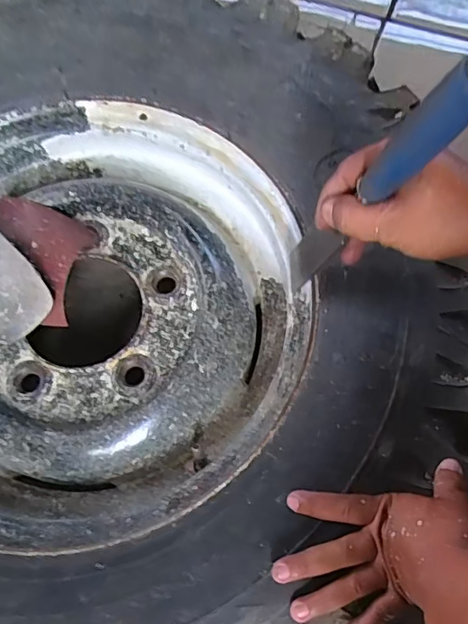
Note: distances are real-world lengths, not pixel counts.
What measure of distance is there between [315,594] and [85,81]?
0.540 meters

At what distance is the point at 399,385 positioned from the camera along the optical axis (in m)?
0.398

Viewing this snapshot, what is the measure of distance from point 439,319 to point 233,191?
0.842 ft

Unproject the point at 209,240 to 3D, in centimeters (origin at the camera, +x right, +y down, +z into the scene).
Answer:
(-1.9, -6.4, 54.0)

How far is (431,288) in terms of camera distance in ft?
1.432

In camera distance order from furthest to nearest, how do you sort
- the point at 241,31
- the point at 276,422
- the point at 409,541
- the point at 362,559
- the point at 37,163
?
the point at 37,163, the point at 241,31, the point at 276,422, the point at 362,559, the point at 409,541

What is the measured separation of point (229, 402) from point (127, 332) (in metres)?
0.260

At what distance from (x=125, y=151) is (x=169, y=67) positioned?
0.308 ft

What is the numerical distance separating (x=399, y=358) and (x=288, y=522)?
161 millimetres

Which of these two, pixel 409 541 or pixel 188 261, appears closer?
pixel 409 541

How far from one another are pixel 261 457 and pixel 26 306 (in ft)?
0.877

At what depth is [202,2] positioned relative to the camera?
60.6 cm

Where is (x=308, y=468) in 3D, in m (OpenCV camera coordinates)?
(0.059, 0.125, 0.385)

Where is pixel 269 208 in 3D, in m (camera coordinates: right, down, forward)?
(0.040, -0.095, 0.535)

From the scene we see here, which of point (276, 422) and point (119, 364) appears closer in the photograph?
point (276, 422)

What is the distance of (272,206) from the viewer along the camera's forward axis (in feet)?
1.756

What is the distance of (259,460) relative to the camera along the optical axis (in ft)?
1.347

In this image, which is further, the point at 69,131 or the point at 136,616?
the point at 69,131

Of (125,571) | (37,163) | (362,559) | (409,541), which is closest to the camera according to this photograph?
(409,541)

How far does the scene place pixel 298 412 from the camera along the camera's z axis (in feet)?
1.379

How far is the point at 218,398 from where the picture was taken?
483 mm

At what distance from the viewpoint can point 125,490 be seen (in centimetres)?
47.1

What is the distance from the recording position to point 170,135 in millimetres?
590
